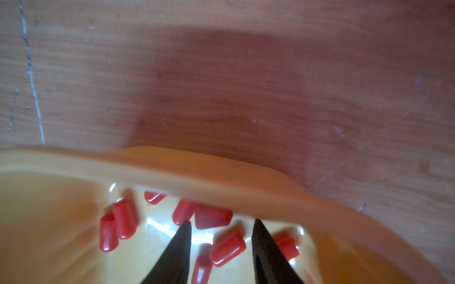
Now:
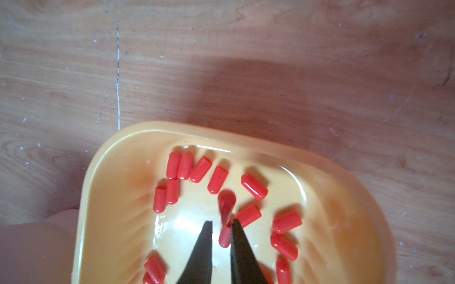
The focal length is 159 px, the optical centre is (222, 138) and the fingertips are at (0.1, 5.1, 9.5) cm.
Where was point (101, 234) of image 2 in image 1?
out of view
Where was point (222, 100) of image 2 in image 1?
[186, 92]
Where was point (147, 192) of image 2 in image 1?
[89, 226]
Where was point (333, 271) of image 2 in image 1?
out of view
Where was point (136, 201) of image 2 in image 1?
[74, 241]
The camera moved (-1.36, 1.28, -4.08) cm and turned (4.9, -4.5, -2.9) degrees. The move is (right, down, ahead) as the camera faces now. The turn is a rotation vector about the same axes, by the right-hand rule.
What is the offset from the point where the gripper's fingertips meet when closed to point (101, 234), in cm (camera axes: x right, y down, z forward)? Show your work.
Match in image 1: out of view, so can't triangulate
Estimated depth ~ 11.2 cm
Right of the camera ~ -8.5 cm
Down from the camera ~ 6.3 cm
From the fingertips = (right, down, depth) - fingertips = (-8.5, 6.3, 11.2) - (0.1, 5.1, 9.5) = (-8.6, 1.2, 1.7) cm
Between the fingers? no
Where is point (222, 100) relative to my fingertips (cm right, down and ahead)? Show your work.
Match in image 1: (186, 92)
Lens distortion: small
Corrected for the turn = (186, 92) rotated by (-4.9, 4.5, 2.9) degrees = (201, 106)
Disparity in x = 201 - 222 = -21 px
Pixels from centre = 201 - 222 = -21 px
Depth = (focal length * move right - pixels from centre * move ahead) / disparity = (159 * (-1.36) - (-21) * (-4.08)) / (-21) = (-216.24 - 85.68) / (-21) = -301.92 / (-21) = 14.4 cm
Right of the camera ~ 0.0 cm
Down from the camera ~ -3.2 cm
From the fingertips = (right, down, depth) - fingertips = (0.0, -3.2, 14.4) - (0.1, 5.1, 9.5) = (-0.1, -8.3, 4.9) cm
Between the fingers? no
